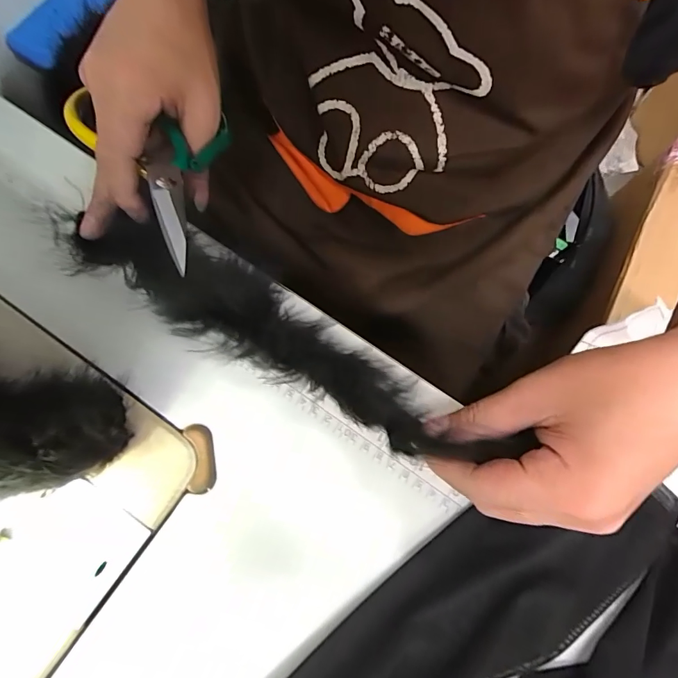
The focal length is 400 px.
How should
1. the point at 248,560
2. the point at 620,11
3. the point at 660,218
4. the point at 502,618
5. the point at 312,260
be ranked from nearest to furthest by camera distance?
the point at 620,11 → the point at 502,618 → the point at 248,560 → the point at 312,260 → the point at 660,218

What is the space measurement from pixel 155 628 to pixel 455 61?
0.394 m

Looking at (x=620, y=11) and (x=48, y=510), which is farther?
(x=48, y=510)

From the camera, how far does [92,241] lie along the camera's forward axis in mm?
276

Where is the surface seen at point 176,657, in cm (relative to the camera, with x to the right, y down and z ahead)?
(-9.6, 18.8, 23.9)

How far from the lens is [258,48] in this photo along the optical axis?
401 mm

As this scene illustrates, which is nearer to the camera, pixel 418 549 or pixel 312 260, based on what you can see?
pixel 418 549

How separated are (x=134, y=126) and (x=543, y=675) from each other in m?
0.395

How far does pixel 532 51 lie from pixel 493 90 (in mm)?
36

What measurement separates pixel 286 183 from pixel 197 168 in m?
0.163

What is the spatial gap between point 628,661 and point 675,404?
15.4cm

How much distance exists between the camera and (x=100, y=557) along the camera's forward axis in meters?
0.239

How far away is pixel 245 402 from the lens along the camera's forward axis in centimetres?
26.3

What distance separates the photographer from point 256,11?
0.390 m

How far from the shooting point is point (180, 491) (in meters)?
0.251

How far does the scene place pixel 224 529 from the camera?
25.0cm

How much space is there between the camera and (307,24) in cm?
30.7

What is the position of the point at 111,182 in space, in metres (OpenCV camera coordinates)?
(-0.148, -0.101, 0.262)

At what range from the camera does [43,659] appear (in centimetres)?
22.7

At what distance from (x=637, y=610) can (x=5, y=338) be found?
1.384 ft

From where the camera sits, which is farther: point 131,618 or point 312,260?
point 312,260

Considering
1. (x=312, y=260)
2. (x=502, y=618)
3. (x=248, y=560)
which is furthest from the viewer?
(x=312, y=260)

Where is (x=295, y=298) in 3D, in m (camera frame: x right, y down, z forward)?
(-0.030, -0.028, 0.279)
